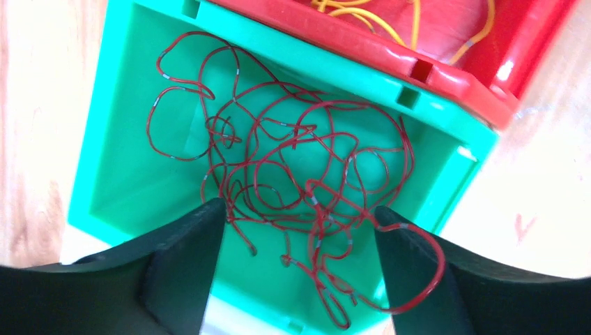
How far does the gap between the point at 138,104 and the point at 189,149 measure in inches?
2.59

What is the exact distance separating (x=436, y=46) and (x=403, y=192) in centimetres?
8.4

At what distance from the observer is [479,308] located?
0.202ft

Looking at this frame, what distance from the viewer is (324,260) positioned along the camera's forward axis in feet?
0.620

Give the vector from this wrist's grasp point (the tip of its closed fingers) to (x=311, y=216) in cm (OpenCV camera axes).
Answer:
(0.8, 1.2, 5.4)

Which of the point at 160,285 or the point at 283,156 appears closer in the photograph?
the point at 160,285

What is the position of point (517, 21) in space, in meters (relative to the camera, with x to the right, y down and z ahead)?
(0.094, -0.064, 0.129)

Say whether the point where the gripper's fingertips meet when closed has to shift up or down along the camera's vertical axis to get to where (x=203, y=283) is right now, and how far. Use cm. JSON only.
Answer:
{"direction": "down", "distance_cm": 2.7}

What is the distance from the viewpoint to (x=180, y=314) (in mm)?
98

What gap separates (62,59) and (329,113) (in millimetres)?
197

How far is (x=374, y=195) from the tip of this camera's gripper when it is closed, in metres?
0.066

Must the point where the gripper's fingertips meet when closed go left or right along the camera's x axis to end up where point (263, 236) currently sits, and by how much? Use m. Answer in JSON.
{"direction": "left", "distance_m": 0.022}

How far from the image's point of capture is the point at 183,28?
146 mm

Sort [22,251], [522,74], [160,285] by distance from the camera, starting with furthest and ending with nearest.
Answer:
[22,251] > [522,74] > [160,285]

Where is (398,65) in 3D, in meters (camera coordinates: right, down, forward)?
(0.034, -0.037, 0.105)

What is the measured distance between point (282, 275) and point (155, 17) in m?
0.137

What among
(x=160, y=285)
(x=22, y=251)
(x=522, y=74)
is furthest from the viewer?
(x=22, y=251)

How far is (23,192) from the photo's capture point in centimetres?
25.0

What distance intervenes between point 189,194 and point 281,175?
6.1 centimetres

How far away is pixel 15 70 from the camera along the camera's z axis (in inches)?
8.78

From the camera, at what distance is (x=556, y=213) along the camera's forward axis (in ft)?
0.597

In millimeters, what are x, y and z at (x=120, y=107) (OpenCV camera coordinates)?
(-82, -28, 135)

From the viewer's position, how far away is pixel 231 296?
0.460ft

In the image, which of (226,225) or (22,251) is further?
(22,251)

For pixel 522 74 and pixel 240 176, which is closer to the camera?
pixel 522 74

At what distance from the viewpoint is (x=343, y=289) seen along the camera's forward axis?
0.168m

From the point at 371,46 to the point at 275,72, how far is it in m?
0.088
